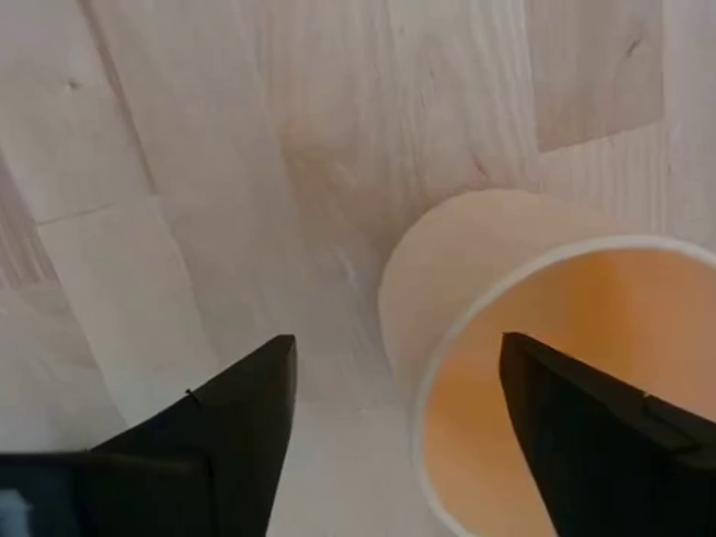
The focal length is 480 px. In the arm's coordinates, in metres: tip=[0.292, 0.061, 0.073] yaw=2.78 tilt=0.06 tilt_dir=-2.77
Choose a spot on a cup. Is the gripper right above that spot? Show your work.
Cup: at (513, 263)
Spot straight below the gripper: (397, 352)
Error right in the image ~ 0.022 m
Error up in the image ~ 0.022 m
Image right, in the arm's axes = (cos(yaw), sin(yaw)) = (cos(2.78), sin(2.78)) = (-0.935, 0.354)
Image up, in the arm's axes = (-sin(yaw), cos(yaw)) = (-0.354, -0.935)
Move = error right * image right + error up * image up = 0.022 * (-0.935, 0.354) + 0.022 * (-0.354, -0.935) = (-0.028, -0.013) m
Target = tip + move = (0.292, 0.061) + (-0.028, -0.013) = (0.264, 0.048) m
Length of the move = sqrt((-0.028)**2 + (-0.013)**2) = 0.031 m
Lined up (within 0.02 m)? 0.031 >= 0.02, so no
